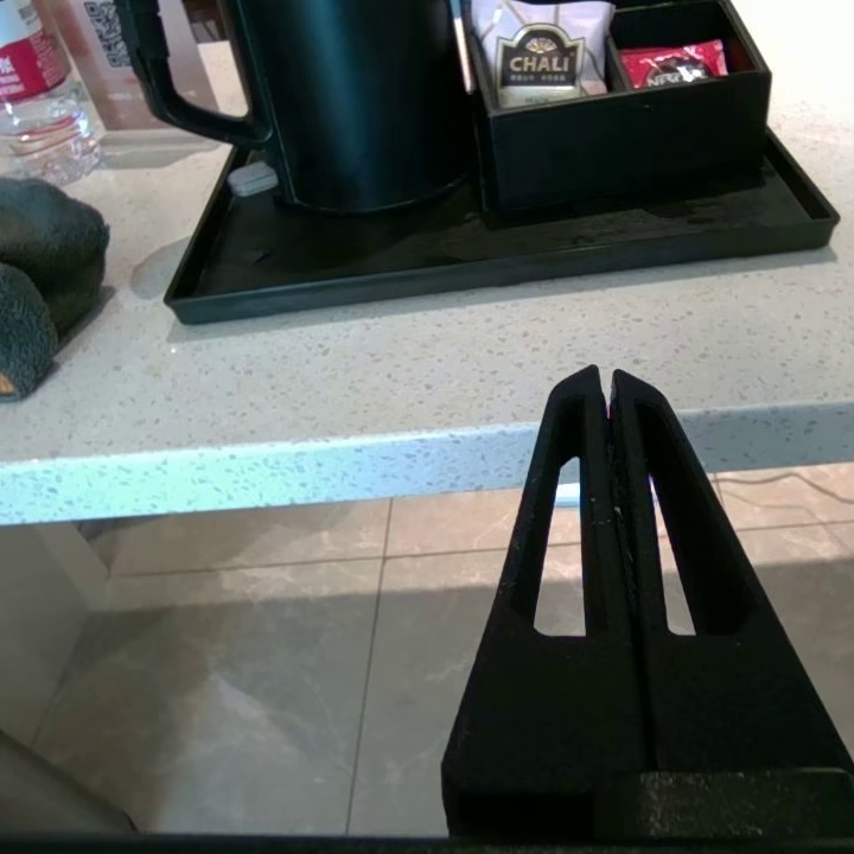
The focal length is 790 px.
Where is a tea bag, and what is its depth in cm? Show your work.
Pixel: (541, 37)
Opposite edges: (484, 53), (604, 53)
Apparent size = 604 - 484 = 120 px
Actual size: about 7.2 cm
Distance = focal length * actual size / apparent size = 790 * 7.2 / 120 = 47.4 cm
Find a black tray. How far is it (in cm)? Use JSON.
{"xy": [278, 259], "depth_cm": 44.4}
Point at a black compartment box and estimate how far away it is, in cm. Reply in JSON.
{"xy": [625, 140], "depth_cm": 45.9}
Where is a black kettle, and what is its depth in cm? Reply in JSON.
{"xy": [356, 122], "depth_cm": 44.1}
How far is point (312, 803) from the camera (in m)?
1.126
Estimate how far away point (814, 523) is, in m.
1.352
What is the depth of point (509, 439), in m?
0.334
